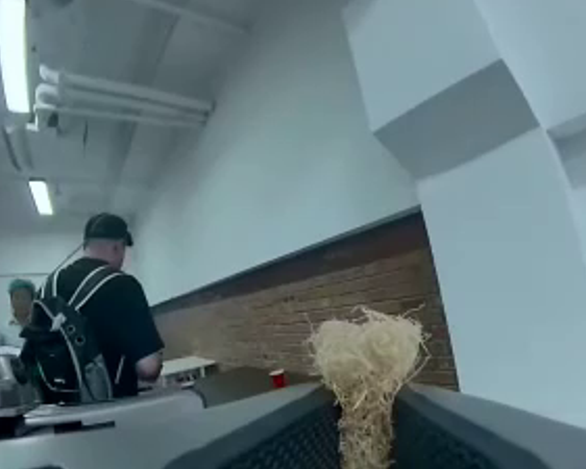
<question>So how far away from us is pixel column 192, row 48 in this picture in cm? Leave out the unit.</question>
<answer>225</answer>
<question>Depth to pixel column 432, row 59, please. Measure in cm. Leave out the unit.</question>
<answer>69</answer>
<question>Camera distance of pixel column 461, row 372 in cm? Leave out the unit.</question>
<answer>79</answer>
<question>Between pixel column 217, row 388 and pixel column 443, row 94, which is at greater depth?</question>
<answer>pixel column 217, row 388</answer>
<question>From where this photo was taken, how far away is pixel column 245, row 19 in cm? Leave out the unit.</question>
<answer>203</answer>
